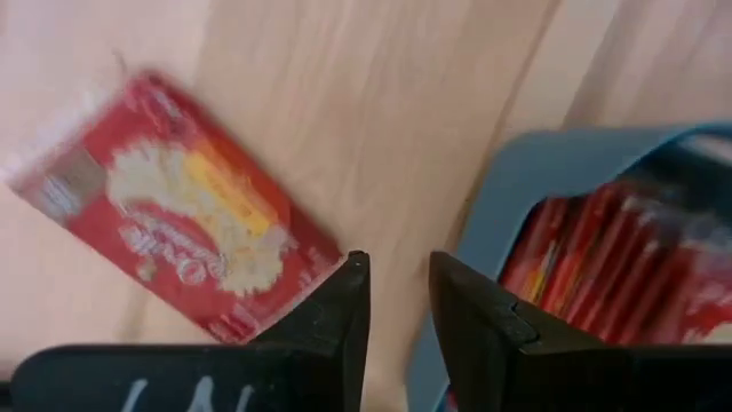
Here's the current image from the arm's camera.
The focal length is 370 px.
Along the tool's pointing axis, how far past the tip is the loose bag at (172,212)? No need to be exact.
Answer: 0.11 m
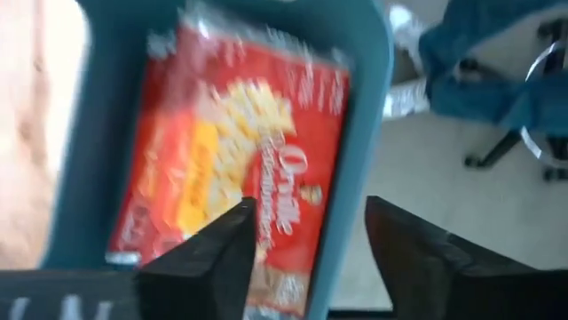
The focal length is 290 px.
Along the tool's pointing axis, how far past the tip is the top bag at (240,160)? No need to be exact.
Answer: 0.07 m
